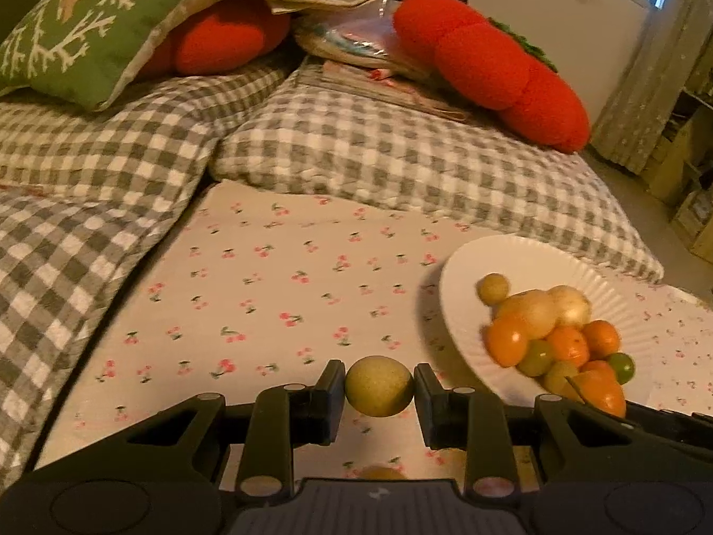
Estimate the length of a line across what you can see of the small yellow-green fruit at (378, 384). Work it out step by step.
Actual size ≈ 2.3 cm
Endpoints: (378, 356), (378, 418)
Apparent size = 418 - 356 = 62 px
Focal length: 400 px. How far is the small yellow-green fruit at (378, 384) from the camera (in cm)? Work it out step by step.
Depth = focal length × actual size / apparent size = 400 × 2.3 / 62 = 14.8 cm
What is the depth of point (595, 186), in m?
0.482
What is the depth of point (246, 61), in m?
0.479
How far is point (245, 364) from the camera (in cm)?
25.5
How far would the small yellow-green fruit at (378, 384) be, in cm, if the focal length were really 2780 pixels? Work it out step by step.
Depth = focal length × actual size / apparent size = 2780 × 2.3 / 62 = 103.1 cm
